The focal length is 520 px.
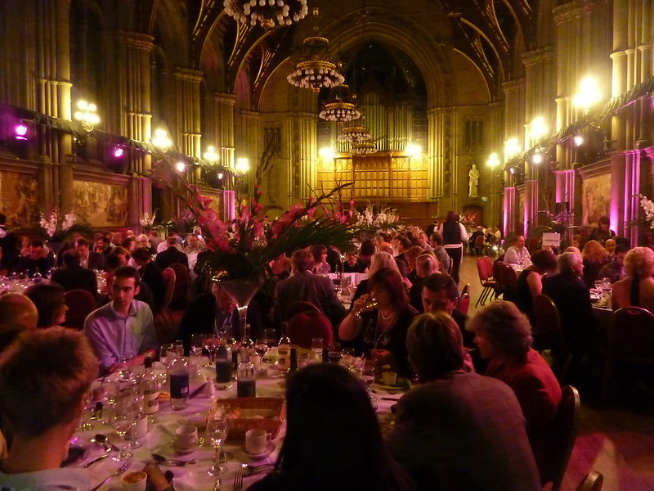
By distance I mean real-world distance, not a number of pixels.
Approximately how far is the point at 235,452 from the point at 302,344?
1794 mm

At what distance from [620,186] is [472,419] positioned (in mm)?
9165

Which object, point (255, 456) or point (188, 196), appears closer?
point (255, 456)

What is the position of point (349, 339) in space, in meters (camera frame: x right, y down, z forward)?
(0.17, 0.69, 3.82)

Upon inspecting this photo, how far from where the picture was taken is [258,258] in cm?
298

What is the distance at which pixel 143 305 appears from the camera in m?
3.78

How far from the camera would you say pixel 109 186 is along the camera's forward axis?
44.8ft

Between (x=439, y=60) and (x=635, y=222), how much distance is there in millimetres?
16463

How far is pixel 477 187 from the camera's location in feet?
75.6

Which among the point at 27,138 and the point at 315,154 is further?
the point at 315,154

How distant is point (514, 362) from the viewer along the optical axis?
2.35 metres

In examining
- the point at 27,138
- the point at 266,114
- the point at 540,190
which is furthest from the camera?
the point at 266,114

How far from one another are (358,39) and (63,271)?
20.9 metres

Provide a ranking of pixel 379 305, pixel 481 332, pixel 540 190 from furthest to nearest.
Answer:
pixel 540 190, pixel 379 305, pixel 481 332

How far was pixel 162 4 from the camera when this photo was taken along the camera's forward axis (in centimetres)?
1691

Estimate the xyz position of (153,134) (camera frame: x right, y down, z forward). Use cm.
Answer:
(-556, -355, 1666)

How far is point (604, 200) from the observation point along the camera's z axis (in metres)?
10.3

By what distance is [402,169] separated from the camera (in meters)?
24.3

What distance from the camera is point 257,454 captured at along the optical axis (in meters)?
1.97

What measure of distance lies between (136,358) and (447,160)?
70.3 ft

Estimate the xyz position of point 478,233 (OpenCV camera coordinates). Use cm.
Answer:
(606, -47, 2078)

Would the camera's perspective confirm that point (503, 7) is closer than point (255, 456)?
No

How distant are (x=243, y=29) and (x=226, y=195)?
21.7 ft
